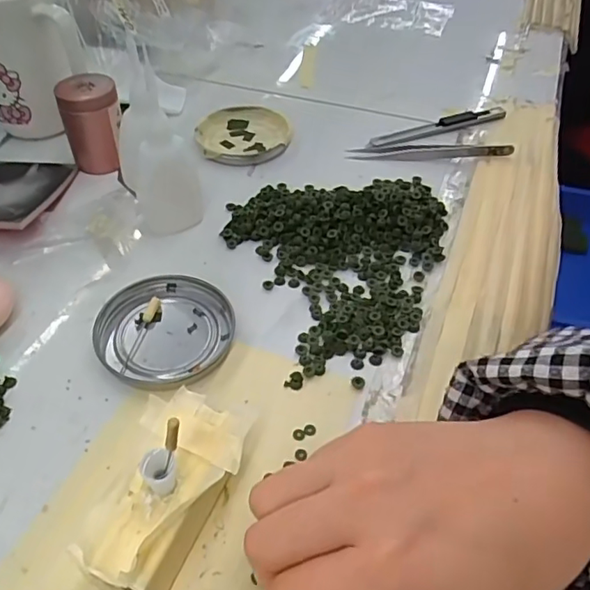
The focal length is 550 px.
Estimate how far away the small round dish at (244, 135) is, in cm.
46.7
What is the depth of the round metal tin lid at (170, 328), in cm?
31.9
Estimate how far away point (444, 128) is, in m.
0.463
